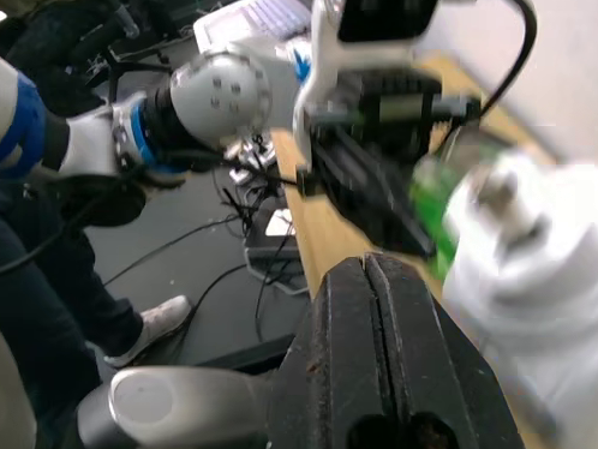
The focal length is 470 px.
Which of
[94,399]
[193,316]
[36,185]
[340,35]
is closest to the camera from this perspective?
[340,35]

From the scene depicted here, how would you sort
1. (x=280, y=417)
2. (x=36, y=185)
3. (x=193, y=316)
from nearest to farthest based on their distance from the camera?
(x=280, y=417) < (x=36, y=185) < (x=193, y=316)

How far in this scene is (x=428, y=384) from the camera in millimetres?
60

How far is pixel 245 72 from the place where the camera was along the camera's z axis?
11.32 inches

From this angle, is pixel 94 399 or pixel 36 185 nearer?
pixel 36 185

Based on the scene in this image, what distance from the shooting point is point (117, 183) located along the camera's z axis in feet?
1.077

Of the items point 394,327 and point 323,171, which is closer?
point 394,327

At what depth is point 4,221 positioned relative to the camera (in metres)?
0.780

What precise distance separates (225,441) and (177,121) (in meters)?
0.321

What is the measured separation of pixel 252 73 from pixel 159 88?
0.072m

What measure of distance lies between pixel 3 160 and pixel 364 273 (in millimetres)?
296

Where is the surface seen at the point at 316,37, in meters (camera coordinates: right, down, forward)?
(0.008, -0.079, 0.195)

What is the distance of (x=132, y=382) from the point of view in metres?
0.453

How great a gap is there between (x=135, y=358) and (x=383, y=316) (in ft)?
4.037

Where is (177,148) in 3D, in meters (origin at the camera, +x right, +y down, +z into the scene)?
(-0.082, -0.052, 0.322)

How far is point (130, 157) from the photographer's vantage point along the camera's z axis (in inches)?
12.83

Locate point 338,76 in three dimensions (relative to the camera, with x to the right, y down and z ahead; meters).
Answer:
(0.017, -0.064, 0.199)

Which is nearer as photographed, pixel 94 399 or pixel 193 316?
pixel 94 399

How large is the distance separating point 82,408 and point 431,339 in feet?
1.519

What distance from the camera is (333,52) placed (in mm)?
194

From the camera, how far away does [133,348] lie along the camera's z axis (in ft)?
3.841

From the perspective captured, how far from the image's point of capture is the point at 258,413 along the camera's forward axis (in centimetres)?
49.5
